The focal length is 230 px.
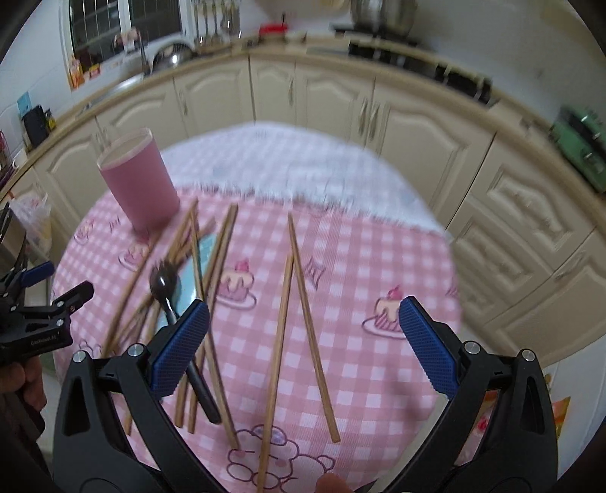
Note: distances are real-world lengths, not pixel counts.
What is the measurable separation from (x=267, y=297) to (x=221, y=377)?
0.283ft

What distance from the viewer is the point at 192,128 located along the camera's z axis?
3.520 feet

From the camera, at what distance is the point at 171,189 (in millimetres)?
263

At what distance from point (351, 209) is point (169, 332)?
0.785 feet

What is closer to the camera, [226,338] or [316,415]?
[316,415]

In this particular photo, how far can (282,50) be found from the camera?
2.760ft

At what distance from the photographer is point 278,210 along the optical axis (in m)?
0.281

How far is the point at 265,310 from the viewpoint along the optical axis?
202mm

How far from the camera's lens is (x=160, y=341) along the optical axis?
7.0 centimetres

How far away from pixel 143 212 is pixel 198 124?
108.6 centimetres

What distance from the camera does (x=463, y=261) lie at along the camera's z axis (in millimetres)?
698

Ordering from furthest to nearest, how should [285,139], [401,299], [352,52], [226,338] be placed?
[352,52], [285,139], [401,299], [226,338]

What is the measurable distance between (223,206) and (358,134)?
0.682 metres

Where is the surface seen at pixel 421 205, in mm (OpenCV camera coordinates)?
(156, -37, 285)

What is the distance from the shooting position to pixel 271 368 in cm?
16.8

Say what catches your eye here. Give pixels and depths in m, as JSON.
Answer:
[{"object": "round table", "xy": [333, 178], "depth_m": 0.314}, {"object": "light blue card", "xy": [185, 289], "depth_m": 0.206}, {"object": "black spoon", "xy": [167, 288], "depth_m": 0.190}]

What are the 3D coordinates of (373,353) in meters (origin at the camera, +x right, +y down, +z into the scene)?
(0.058, 0.102, 0.175)

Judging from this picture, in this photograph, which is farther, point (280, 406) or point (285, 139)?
point (285, 139)
